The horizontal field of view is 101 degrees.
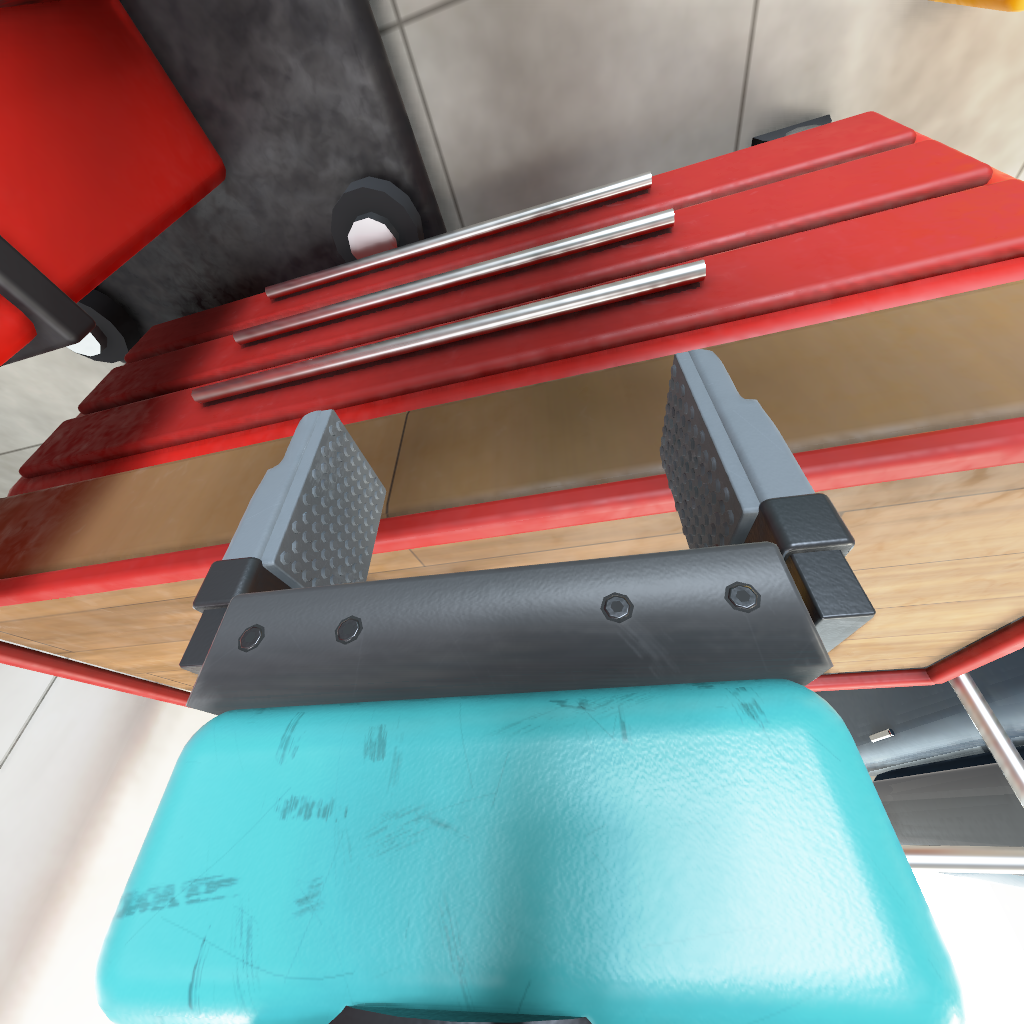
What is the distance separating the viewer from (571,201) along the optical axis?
2.369 ft

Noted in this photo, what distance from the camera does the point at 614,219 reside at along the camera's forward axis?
69.5 centimetres

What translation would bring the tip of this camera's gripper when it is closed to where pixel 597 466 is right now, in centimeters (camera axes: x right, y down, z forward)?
(8.2, -1.8, 26.2)

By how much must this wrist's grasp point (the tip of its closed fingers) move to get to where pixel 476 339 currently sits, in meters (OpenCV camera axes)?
(-0.048, -0.216, 0.450)

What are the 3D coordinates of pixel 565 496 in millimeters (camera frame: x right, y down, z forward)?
(47, -14, 367)

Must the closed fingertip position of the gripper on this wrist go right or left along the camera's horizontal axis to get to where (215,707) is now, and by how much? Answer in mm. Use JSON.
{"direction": "left", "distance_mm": 45}

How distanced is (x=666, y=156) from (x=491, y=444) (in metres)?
0.874

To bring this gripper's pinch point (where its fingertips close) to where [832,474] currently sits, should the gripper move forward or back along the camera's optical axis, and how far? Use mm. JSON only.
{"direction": "forward", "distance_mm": 192}

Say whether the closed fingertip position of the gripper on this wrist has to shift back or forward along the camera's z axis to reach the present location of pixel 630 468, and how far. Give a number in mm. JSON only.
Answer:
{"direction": "forward", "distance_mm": 252}

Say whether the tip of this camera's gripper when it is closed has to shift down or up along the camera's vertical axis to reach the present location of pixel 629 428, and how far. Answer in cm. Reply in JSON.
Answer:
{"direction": "up", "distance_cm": 5.7}

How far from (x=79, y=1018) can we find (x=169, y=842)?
5.368 feet

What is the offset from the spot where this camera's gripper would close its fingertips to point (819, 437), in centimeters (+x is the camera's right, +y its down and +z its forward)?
(26.0, -3.8, 22.1)

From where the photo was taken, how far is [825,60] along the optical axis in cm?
76.4

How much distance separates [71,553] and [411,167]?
87.8cm

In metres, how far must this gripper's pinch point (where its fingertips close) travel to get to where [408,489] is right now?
0.327

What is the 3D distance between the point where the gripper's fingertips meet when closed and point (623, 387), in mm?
355

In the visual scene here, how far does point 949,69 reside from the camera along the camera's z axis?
0.773m

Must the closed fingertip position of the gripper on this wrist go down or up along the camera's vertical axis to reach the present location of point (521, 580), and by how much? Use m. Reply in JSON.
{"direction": "down", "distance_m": 0.036}

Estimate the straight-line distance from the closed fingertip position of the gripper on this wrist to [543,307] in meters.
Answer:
0.477

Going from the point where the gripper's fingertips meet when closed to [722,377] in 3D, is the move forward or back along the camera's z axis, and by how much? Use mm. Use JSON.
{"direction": "back", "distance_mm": 31}
